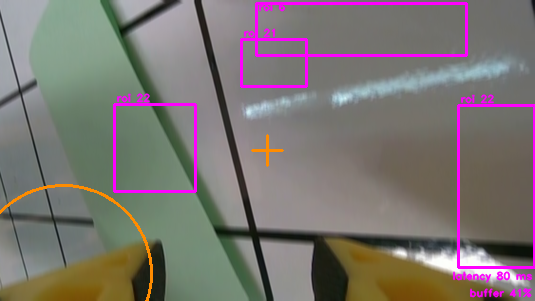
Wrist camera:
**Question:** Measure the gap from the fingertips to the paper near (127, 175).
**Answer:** roughly 124 mm

